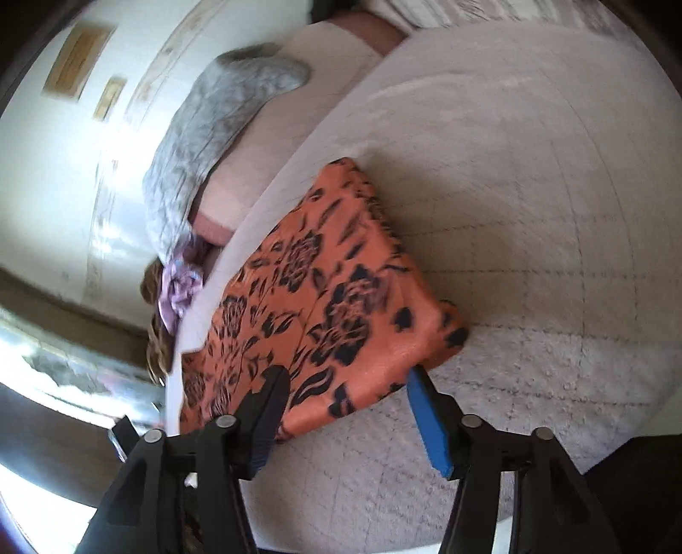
What distance separates the spot at 237,194 from the camera? Reply in plain English. Roughly 60.4 cm from the viewpoint.
In the actual world, the spot at 205,352 is how far from the spot at 335,153? Reply in plain English. Around 40.4 cm.
Find the depth of the spot at 409,179. Reply in plain English. Its depth is about 21.1 cm.
